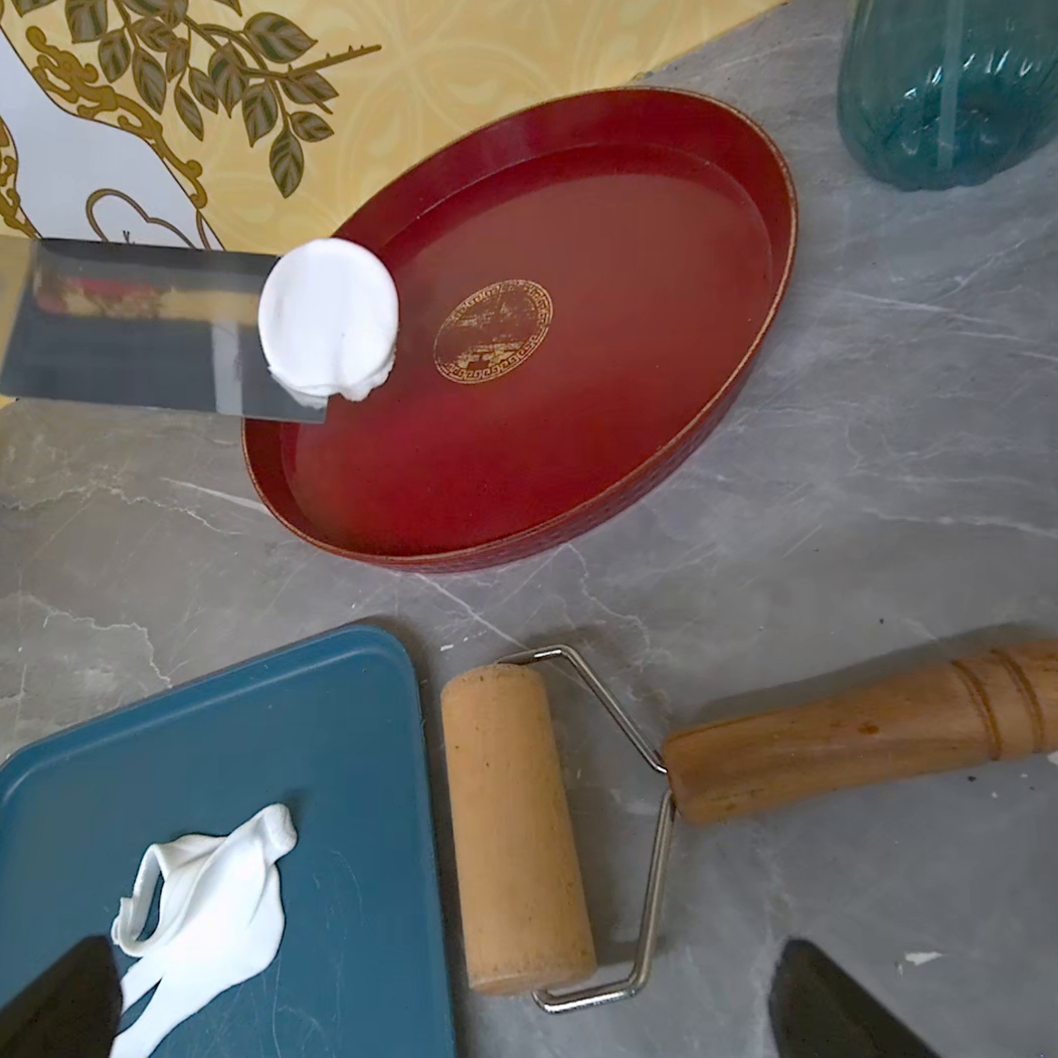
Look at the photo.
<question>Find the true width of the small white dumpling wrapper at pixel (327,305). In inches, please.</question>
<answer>2 in</answer>
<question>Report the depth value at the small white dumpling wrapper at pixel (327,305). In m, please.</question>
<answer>0.28 m</answer>
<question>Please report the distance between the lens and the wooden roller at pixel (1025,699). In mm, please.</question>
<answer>183 mm</answer>
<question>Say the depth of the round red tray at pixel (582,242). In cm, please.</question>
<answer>38 cm</answer>
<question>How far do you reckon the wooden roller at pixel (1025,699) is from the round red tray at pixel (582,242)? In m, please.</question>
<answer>0.29 m</answer>
